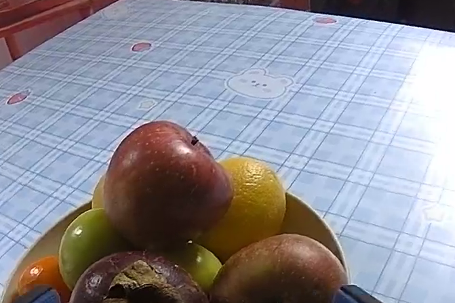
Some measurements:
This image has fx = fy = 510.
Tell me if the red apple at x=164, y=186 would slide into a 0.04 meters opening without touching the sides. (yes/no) No.
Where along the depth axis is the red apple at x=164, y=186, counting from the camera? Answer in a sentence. Along the camera's viewing axis, the red apple at x=164, y=186 is 0.237 meters out.
